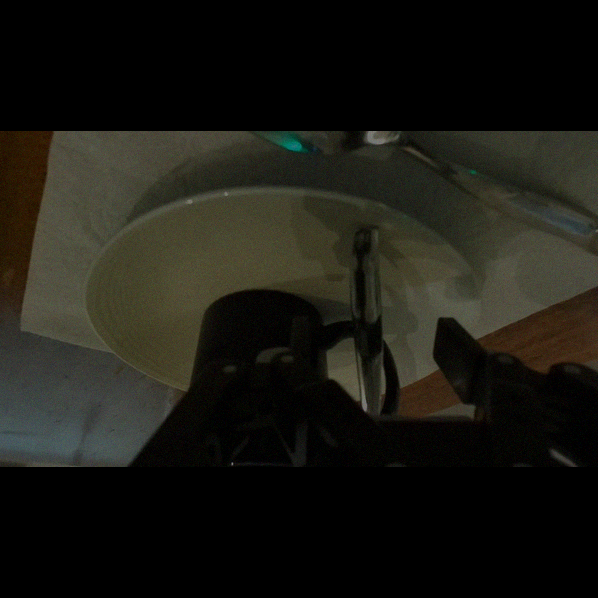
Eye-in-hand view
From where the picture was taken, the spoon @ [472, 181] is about 148 mm away.
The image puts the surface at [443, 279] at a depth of 180 mm.
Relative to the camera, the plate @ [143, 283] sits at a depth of 192 mm.
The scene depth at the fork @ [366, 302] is 161 mm.
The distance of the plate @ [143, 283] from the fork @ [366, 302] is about 118 mm.
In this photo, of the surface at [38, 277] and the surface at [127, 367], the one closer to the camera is the surface at [38, 277].
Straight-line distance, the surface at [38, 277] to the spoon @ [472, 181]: 232 mm.
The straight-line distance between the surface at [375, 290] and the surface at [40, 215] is 161 mm.
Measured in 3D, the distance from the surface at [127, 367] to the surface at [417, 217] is 266 mm.
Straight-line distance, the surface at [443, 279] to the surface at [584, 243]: 76 mm.
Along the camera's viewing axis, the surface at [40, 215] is 173 mm out.
